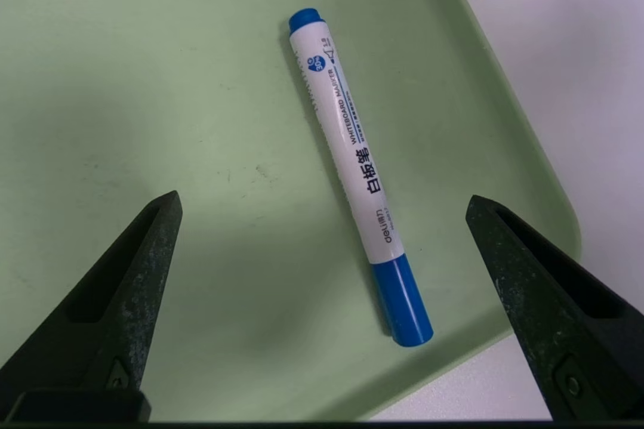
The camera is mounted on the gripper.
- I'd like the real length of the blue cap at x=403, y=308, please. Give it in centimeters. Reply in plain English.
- From one end to the other, the blue cap at x=403, y=308 is roughly 3.8 cm.
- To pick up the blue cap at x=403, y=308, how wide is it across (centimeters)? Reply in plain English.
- Side to side, the width of the blue cap at x=403, y=308 is about 1.6 cm.
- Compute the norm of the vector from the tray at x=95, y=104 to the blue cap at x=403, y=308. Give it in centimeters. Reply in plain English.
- The direct distance between the tray at x=95, y=104 and the blue cap at x=403, y=308 works out to 15.7 cm.
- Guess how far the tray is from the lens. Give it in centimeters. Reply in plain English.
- From where the picture was taken, the tray is about 16.4 cm away.
